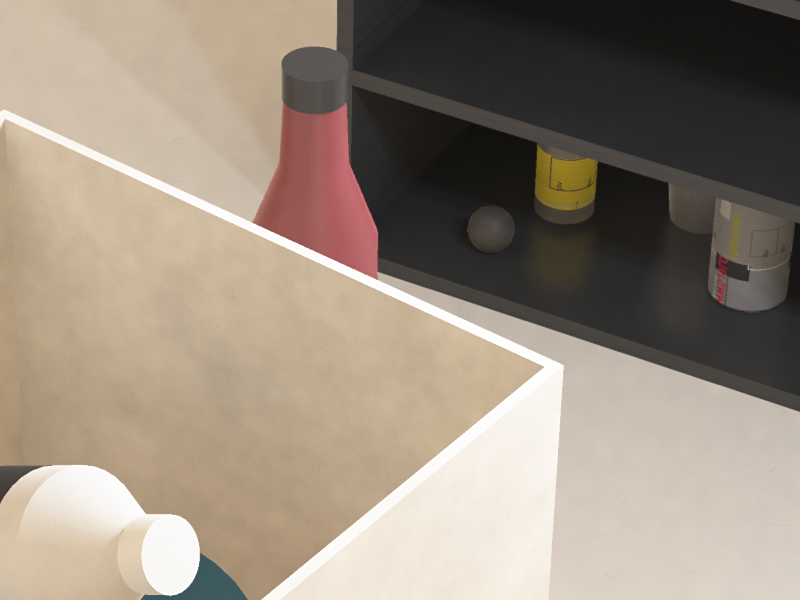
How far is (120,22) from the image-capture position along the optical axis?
310.2 centimetres

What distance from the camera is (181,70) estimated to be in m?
3.04

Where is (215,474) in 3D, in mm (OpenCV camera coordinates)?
(-83, 78, 1468)

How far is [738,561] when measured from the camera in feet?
8.15

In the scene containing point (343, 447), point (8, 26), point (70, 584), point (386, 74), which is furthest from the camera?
point (8, 26)

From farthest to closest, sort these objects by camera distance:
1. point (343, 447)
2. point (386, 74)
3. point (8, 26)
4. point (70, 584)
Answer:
1. point (8, 26)
2. point (386, 74)
3. point (343, 447)
4. point (70, 584)

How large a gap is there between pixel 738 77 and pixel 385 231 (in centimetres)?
33.7

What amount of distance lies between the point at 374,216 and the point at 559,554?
44.1 centimetres

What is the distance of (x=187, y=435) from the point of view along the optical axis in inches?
57.76

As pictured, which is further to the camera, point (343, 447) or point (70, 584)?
point (343, 447)

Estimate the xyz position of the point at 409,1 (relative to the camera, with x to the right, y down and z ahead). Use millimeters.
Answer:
(8, -249, 2740)

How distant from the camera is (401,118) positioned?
279.9 cm

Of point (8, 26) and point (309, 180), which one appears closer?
point (309, 180)

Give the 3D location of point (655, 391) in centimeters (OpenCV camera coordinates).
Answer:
(20.7, 7.4, 265.5)

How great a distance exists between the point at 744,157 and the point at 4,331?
46.54 inches

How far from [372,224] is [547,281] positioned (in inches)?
49.00

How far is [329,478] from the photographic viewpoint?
1420 millimetres

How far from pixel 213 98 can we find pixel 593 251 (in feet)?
1.38

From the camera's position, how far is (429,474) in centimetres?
124.7

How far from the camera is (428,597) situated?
50.54 inches

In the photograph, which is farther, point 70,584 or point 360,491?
point 360,491

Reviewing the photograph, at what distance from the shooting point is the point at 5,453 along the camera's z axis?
153.9 centimetres

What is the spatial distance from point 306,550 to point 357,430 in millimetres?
85
